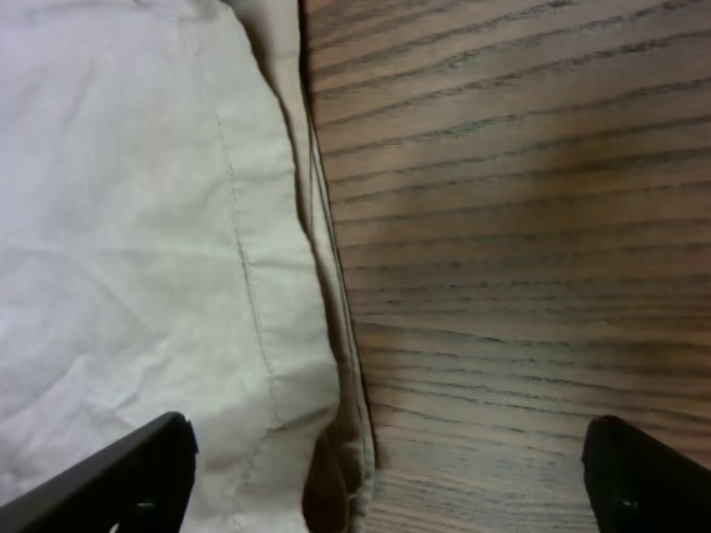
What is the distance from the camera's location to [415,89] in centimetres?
14.8

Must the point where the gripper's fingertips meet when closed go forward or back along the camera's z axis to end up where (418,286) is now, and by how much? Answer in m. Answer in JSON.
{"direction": "forward", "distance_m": 0.073}

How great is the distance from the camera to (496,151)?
14.5 centimetres

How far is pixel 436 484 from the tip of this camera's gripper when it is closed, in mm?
115

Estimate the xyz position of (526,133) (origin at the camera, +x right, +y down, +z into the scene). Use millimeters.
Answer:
(51, -40, 140)

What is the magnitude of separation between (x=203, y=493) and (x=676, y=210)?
23.2 centimetres

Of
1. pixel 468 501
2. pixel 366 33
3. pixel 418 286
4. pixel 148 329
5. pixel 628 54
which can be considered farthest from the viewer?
pixel 148 329

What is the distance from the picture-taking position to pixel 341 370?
19.1cm

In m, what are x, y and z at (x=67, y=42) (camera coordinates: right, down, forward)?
(-0.108, -0.084, 0.186)

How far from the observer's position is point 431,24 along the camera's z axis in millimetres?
140

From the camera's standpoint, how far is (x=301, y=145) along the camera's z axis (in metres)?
0.17

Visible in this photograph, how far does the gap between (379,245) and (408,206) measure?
17mm

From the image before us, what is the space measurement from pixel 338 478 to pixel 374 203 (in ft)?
0.40

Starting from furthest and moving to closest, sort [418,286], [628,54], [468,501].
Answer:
[468,501], [418,286], [628,54]

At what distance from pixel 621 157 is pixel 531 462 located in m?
0.11

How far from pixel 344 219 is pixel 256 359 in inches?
2.88

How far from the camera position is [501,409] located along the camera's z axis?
0.566 ft

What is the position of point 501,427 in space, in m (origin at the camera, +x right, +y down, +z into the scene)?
(0.054, 0.060, 0.175)

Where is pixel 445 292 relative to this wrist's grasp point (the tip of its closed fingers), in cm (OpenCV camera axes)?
(2.5, -2.5, 7.1)

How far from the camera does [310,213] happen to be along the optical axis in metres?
0.17

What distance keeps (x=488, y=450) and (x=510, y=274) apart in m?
0.07

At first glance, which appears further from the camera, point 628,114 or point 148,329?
point 148,329

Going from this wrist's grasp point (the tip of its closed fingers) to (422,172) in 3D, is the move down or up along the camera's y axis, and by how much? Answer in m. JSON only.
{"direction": "up", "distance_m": 0.065}

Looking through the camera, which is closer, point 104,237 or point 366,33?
point 366,33

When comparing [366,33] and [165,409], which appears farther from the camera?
[165,409]

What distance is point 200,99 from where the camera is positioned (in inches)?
6.85

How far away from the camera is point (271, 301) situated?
0.625ft
